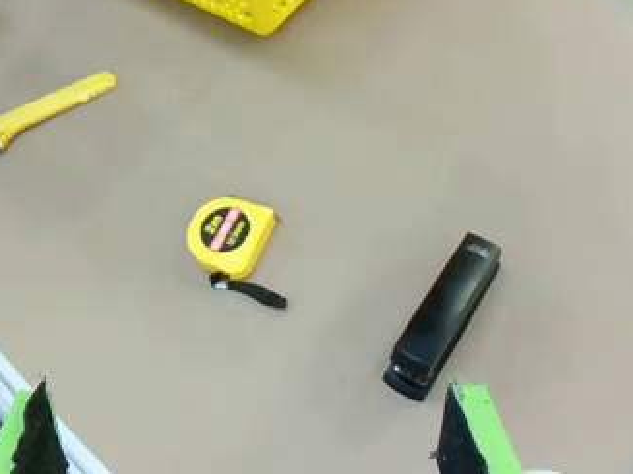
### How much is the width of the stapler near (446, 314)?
about 35 millimeters

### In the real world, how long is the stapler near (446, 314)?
about 119 millimeters

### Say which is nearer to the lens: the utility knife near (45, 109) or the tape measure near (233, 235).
the tape measure

